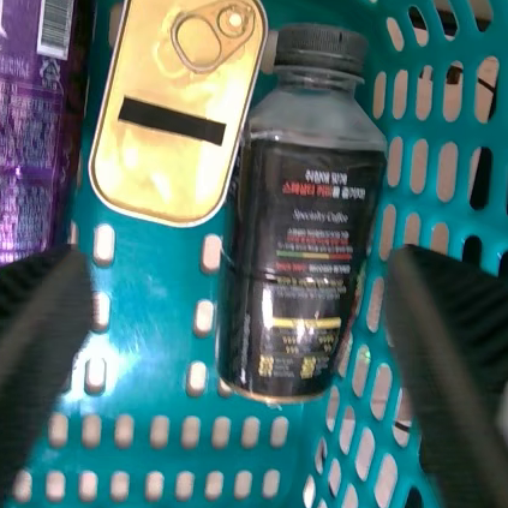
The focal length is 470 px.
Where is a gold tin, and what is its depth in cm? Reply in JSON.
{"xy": [177, 91], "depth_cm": 17.9}
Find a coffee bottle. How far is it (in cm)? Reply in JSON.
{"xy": [303, 229], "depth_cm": 18.5}
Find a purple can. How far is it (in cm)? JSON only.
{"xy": [3, 115], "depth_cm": 16.3}
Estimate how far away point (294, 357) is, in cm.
19.8
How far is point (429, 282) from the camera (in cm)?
10.1
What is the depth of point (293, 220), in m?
0.184
